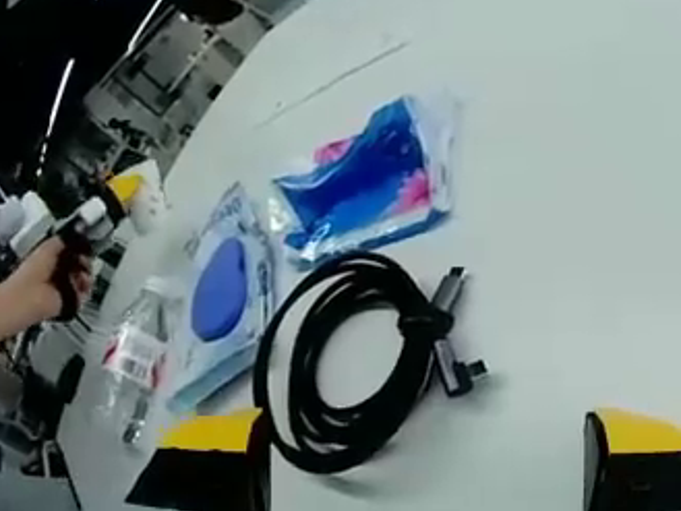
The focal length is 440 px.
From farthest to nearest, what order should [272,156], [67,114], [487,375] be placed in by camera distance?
1. [67,114]
2. [272,156]
3. [487,375]

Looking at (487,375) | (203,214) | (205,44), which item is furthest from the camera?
(205,44)

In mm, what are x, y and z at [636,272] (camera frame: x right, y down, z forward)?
(109, 8, 136)

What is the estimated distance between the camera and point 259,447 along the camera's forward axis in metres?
0.10

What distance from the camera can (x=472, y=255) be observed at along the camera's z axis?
203 millimetres

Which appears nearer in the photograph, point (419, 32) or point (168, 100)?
point (419, 32)

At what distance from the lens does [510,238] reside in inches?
7.48

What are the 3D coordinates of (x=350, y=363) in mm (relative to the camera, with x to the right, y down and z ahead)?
(4, 56, 225)

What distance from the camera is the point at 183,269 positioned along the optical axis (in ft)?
1.67

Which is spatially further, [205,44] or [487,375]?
[205,44]

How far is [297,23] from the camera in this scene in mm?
928

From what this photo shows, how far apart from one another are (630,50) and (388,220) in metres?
0.18

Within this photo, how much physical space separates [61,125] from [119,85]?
93.9cm

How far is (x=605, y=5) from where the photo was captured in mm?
217

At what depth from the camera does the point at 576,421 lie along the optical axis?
0.420 ft

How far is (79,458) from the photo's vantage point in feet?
1.69

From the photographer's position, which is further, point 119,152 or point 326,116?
point 119,152

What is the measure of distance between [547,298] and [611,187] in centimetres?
5.8

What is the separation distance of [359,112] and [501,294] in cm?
25.5

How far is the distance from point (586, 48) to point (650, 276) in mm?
161

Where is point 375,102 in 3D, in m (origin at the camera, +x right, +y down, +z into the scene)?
(0.029, -0.135, 0.369)

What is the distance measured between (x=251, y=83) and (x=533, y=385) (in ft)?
2.80

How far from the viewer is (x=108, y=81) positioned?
468.3 cm
